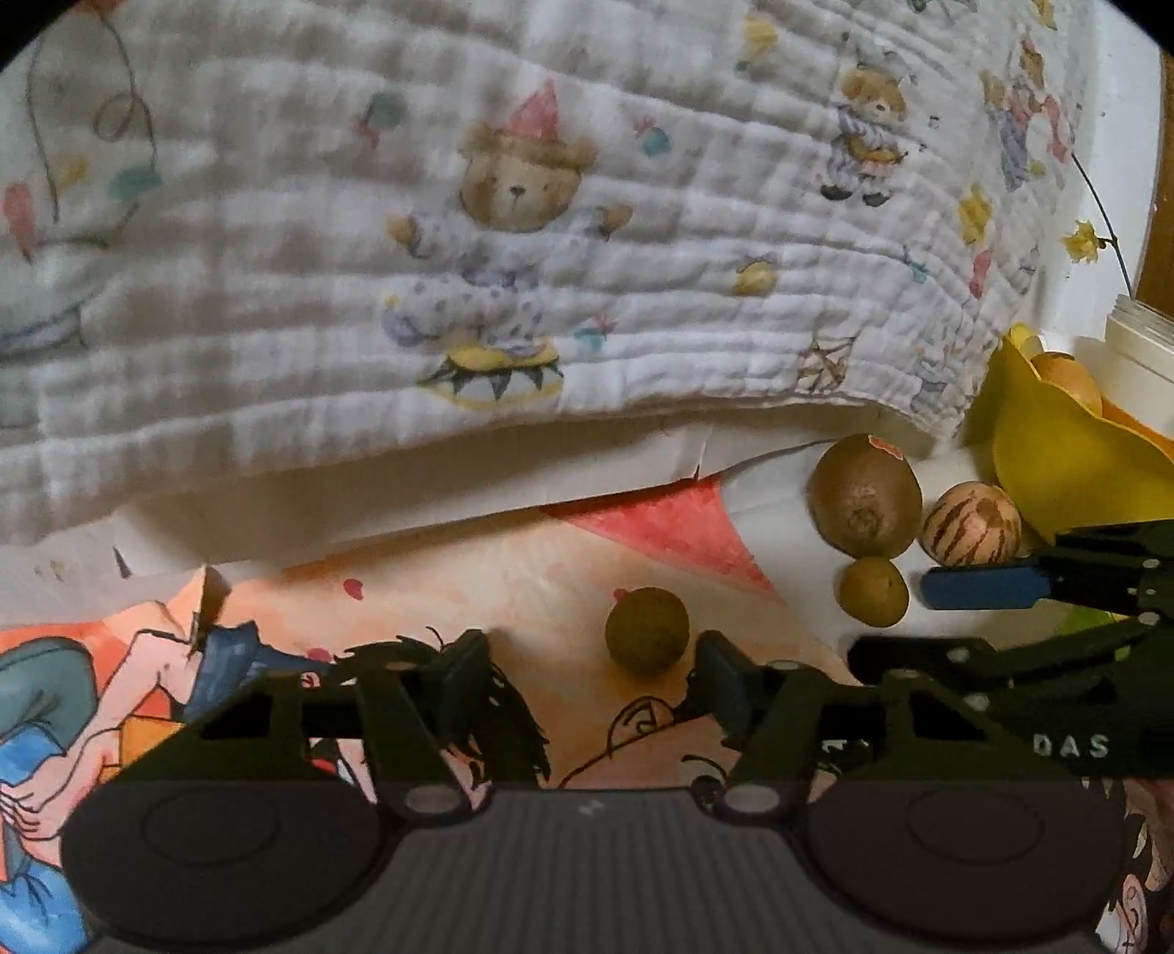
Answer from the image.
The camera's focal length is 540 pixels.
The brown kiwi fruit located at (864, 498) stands five centimetres high.
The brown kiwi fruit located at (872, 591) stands two centimetres high.
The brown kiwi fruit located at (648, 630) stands two centimetres high.
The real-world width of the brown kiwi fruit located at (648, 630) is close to three centimetres.
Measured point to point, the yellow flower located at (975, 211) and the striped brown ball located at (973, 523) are fourteen centimetres apart.
